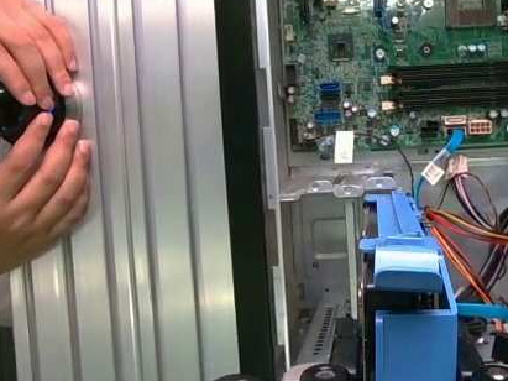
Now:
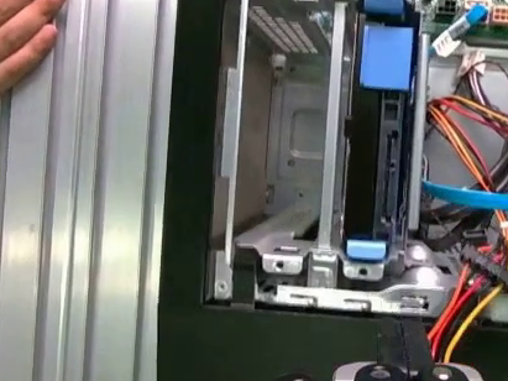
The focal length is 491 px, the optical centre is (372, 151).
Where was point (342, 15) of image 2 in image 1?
[351, 208]
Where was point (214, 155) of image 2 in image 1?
[271, 334]
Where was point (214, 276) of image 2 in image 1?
out of view
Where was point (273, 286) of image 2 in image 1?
out of view
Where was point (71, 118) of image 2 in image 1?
[123, 246]
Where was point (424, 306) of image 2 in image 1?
out of view
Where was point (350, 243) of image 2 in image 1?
hidden
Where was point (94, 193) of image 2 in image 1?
[152, 306]
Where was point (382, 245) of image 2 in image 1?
hidden
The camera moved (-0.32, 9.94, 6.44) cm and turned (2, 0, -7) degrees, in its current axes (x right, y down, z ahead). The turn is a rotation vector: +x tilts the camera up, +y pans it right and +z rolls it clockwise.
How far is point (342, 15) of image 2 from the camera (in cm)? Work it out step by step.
Match in image 1: (351, 208)
Lens distortion: small
Corrected for the turn = (351, 208) rotated by (-2, 0, 7) degrees = (343, 222)
Parallax in y = 222 - 15 = 207 px
Pixels from centre = 222 - 151 = 71 px
Depth = (focal length · move down - pixels from centre · move ahead) / parallax = (491 · 9.94 - 71 · 6.44) / 207 = (4880.54 - 457.24) / 207 = 4423.3 / 207 = 21.4 cm
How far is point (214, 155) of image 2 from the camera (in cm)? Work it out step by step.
Match in image 1: (271, 334)
Lens distortion: small
Corrected for the turn = (271, 334) rotated by (-2, 0, 7) degrees = (247, 340)
Parallax in y = 340 - 155 = 185 px
Pixels from centre = 340 - 151 = 189 px
Depth = (focal length · move down - pixels from centre · move ahead) / parallax = (491 · 9.94 - 189 · 6.44) / 185 = (4880.54 - 1217.16) / 185 = 3663.38 / 185 = 19.8 cm
